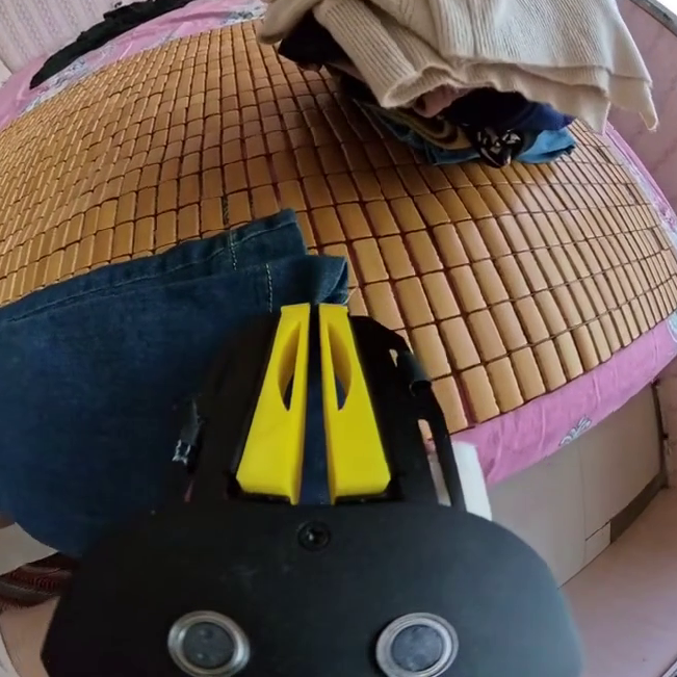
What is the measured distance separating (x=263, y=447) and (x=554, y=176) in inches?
16.68

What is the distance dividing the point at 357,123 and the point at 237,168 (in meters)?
0.148

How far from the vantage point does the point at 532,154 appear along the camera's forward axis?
0.256 metres

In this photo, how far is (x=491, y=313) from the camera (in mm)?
221

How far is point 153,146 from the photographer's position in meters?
0.260

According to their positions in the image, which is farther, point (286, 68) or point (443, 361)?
point (286, 68)

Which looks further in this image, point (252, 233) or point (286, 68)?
point (286, 68)

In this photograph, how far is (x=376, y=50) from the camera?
0.097 meters

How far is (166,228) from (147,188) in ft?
0.227

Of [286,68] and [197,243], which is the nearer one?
[197,243]

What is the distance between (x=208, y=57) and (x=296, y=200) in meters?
0.425

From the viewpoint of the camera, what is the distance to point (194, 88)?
297mm

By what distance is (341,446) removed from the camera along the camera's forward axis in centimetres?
6.9

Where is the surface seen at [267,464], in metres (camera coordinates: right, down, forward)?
(-0.016, 0.030, 0.065)

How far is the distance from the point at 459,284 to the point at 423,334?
0.054m

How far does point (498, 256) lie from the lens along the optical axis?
23.3cm

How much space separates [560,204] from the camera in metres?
0.259

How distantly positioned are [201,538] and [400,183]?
29.0 cm

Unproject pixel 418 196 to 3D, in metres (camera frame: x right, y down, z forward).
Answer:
(0.077, -0.131, 0.247)

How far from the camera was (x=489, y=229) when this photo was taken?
0.239 metres

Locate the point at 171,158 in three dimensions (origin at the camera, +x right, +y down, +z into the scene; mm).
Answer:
(-188, -200, 253)
